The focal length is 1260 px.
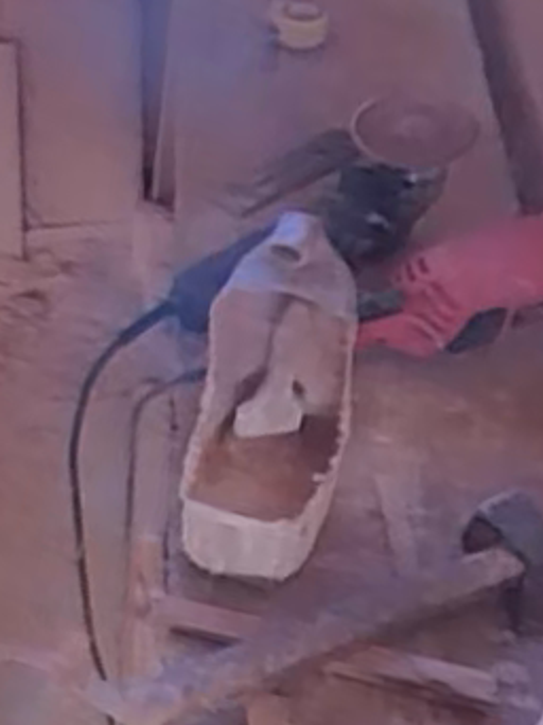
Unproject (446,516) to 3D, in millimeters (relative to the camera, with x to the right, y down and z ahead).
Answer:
(131, 117, 965)

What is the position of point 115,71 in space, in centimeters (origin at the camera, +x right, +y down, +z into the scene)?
(-26.2, -48.1, 213.8)

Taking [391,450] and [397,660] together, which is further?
[391,450]

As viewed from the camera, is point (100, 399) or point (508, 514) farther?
point (100, 399)

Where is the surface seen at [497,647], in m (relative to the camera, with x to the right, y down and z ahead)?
(0.152, 0.193, 0.861)

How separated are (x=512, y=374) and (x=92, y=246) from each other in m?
1.302

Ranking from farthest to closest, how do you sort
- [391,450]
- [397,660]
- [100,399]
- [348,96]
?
[100,399] > [348,96] > [391,450] > [397,660]

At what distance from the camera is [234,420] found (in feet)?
3.079

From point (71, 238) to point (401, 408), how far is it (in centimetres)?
133.0

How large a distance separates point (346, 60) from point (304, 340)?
0.588m

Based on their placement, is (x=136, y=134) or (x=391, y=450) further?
(x=136, y=134)

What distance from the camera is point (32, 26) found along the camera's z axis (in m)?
2.130

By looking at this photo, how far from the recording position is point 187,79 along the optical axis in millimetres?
1538

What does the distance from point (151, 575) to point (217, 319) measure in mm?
191

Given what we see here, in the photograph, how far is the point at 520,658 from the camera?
33.73 inches

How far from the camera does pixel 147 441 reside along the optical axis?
1029 millimetres

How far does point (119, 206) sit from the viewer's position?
2184 mm

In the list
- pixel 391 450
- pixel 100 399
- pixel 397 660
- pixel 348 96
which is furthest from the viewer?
pixel 100 399

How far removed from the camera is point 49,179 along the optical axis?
2209 mm

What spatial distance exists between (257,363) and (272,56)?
0.606 metres

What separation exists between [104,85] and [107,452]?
632 millimetres

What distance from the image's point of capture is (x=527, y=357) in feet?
3.517

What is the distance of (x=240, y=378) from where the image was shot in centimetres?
95.2
